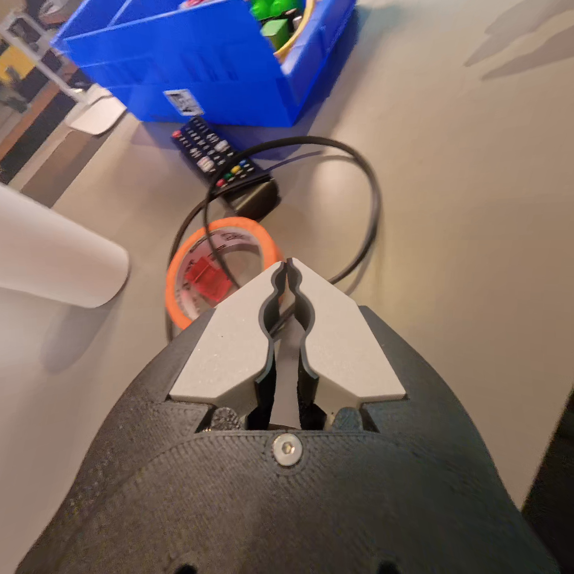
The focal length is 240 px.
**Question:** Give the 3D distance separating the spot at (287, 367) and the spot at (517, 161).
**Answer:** 0.211 metres

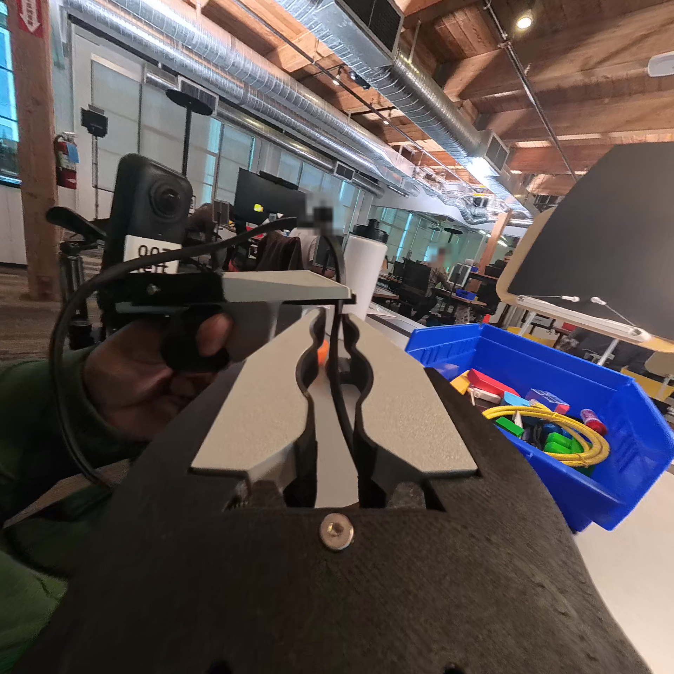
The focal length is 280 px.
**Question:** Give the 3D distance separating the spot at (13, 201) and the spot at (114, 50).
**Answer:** 3.258 metres

